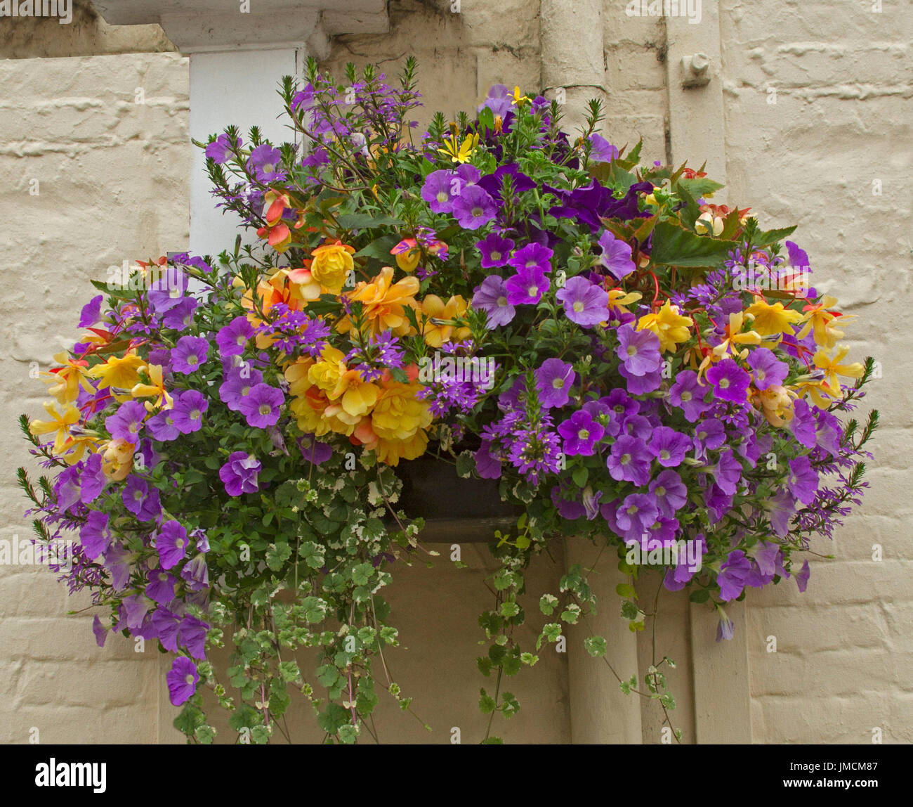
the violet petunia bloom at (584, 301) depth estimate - 1.10 meters.
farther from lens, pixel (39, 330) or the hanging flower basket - Pixel (39, 330).
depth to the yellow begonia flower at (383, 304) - 1.12 meters.
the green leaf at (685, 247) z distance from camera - 1.15 meters.
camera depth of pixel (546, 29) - 1.46 meters.
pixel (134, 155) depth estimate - 1.50 meters.
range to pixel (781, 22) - 1.48 meters.
